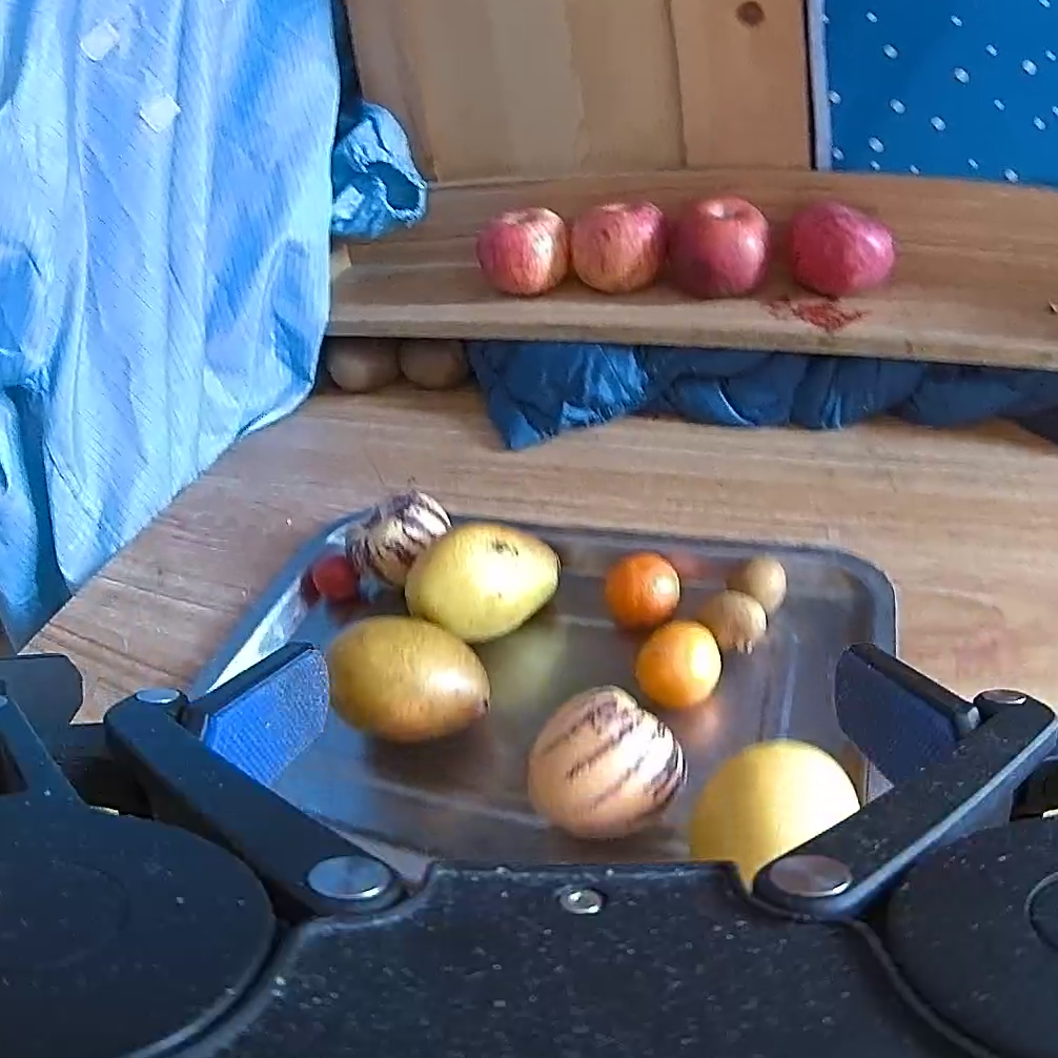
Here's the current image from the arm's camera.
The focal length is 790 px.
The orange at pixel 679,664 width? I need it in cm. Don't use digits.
Three centimetres.
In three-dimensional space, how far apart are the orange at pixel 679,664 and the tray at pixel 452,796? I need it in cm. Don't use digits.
Ten centimetres.
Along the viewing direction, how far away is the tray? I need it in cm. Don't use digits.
Twenty-eight centimetres.
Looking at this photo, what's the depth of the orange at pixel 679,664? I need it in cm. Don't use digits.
Thirty centimetres.
